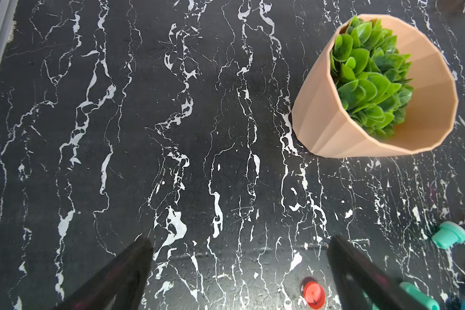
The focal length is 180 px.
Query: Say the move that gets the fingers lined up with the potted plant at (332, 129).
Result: 3.4 inches right, 0.7 inches up
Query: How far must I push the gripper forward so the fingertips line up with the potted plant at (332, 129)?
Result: 3.9 inches
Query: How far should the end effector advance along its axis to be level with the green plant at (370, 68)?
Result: 4.3 inches
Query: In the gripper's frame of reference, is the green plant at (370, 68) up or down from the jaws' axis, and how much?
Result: 2.7 inches up
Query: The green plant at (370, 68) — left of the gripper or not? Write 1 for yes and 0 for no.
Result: 0
